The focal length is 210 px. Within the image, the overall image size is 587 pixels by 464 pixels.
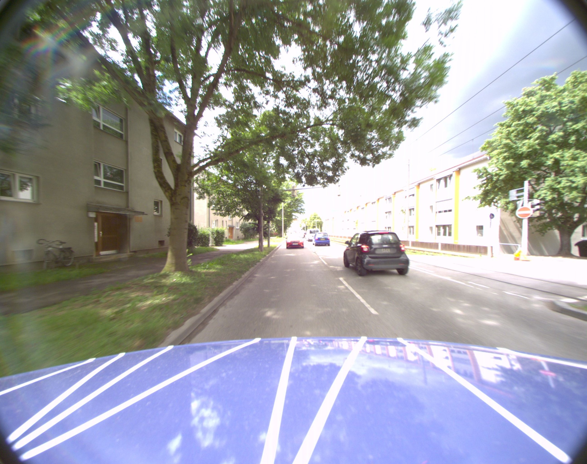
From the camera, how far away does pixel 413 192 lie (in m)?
28.4

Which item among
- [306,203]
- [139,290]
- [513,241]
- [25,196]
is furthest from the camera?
[306,203]

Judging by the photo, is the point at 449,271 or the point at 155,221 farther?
the point at 155,221

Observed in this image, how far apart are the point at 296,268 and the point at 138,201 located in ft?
32.5

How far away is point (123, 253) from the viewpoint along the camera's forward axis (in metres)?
11.2

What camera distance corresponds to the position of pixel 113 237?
10892 millimetres

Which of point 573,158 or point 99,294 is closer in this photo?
point 99,294

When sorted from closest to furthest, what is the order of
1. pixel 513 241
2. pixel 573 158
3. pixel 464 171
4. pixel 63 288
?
pixel 63 288 < pixel 573 158 < pixel 513 241 < pixel 464 171

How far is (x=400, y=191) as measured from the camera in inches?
1287

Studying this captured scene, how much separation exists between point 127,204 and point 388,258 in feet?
42.8

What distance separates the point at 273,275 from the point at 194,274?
9.20 ft

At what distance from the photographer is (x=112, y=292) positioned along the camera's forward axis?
17.6ft

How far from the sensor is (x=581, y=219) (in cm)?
1383

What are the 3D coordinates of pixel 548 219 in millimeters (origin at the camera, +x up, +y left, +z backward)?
(1033, -18105, -14699)

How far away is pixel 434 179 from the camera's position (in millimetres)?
24750

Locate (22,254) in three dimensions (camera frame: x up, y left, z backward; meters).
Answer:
(-0.72, 9.66, -7.31)

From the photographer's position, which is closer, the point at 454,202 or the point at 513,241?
the point at 513,241

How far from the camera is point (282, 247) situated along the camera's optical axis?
2178cm

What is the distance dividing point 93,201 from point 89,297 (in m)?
7.39

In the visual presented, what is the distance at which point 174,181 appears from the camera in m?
5.97

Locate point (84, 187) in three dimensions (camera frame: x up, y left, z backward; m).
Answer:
(2.03, 9.22, -9.05)

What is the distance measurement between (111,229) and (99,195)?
1.93 m

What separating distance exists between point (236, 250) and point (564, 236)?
948 inches
